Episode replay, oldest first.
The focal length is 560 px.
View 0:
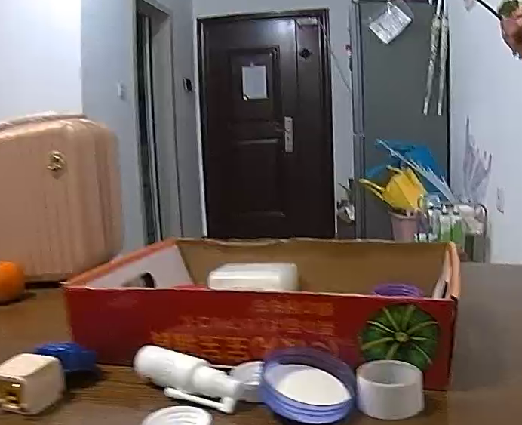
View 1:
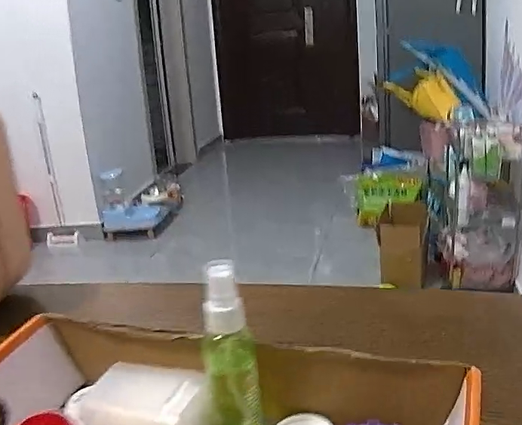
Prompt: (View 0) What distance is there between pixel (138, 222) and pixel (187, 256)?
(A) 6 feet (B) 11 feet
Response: B

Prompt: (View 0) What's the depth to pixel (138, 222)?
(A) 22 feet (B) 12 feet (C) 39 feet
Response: B

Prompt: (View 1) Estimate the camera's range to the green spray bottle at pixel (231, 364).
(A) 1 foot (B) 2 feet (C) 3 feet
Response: A

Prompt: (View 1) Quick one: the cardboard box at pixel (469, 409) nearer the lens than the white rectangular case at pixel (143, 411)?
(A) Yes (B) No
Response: A

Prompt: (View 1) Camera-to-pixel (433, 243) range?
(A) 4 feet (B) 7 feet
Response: B

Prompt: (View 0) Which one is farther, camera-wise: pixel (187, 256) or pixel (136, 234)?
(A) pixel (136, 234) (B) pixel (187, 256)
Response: A

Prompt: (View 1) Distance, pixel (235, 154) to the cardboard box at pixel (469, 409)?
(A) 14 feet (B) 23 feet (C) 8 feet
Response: A

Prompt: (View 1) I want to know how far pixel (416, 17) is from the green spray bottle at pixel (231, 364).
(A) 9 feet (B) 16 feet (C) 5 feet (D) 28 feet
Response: A

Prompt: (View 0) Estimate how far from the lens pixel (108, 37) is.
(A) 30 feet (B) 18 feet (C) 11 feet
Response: C

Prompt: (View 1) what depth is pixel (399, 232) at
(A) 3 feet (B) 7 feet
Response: B

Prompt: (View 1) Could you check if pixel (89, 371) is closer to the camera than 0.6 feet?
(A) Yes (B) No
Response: B

